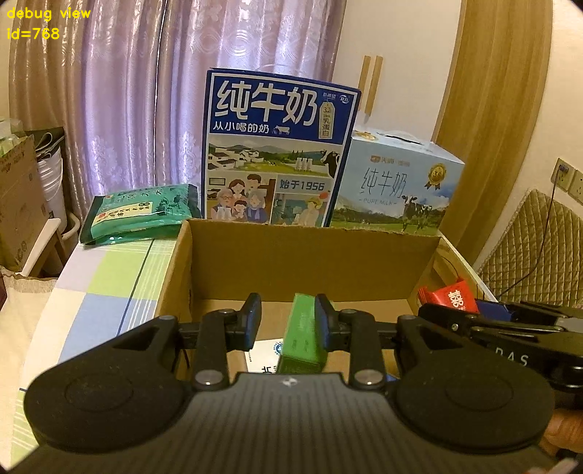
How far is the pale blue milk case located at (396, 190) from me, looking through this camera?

about 47.2 centimetres

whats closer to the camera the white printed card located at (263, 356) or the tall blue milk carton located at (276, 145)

the white printed card

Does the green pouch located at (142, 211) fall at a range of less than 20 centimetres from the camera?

no

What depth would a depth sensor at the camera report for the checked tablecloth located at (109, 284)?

about 33.0 centimetres

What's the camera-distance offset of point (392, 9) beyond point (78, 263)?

about 29.3 centimetres

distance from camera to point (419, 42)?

about 56.3 centimetres

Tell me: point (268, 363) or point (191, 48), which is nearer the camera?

point (268, 363)

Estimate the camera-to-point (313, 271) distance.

about 33.9 centimetres

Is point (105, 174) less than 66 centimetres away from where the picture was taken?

no

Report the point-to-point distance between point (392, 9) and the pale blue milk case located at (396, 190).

about 70.9 centimetres

